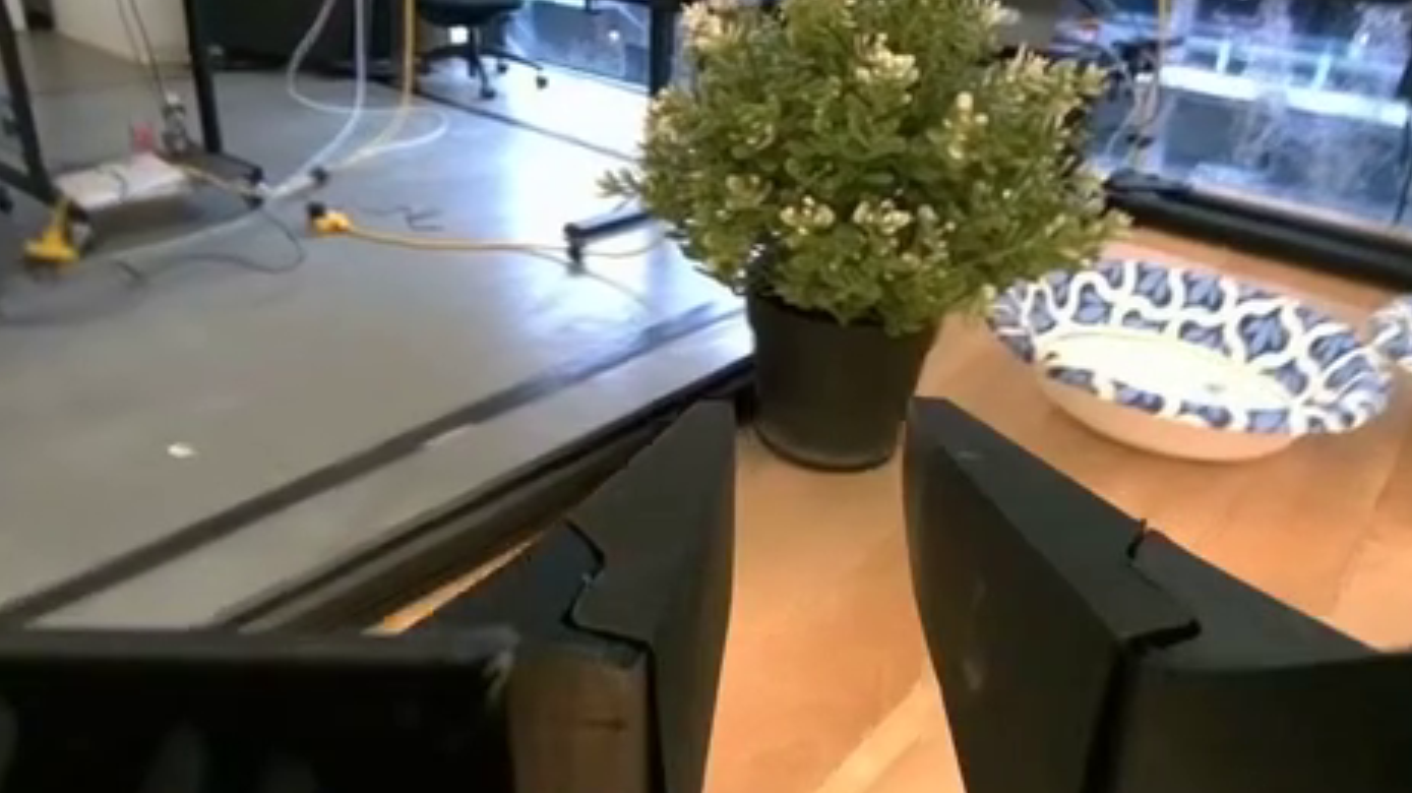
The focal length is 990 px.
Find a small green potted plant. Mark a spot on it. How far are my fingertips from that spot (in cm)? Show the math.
Where the fingertips would meet: pixel (826, 447), depth ≈ 11.0 cm
Small green potted plant: pixel (864, 181), depth ≈ 31.8 cm
Ahead = object depth - fingertip depth = 31.8 - 11.0 = 20.8 cm
Right of the fingertips ≈ 3.2 cm
Down from the fingertips ≈ -4.9 cm
Distance = sqrt(ahead^2 + right^2 + down^2) = sqrt(20.8^2 + 3.2^2 + (-4.9)^2) = 21.6 cm
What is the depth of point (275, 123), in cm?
377.2
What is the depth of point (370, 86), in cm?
409.9
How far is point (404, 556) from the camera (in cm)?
33.6
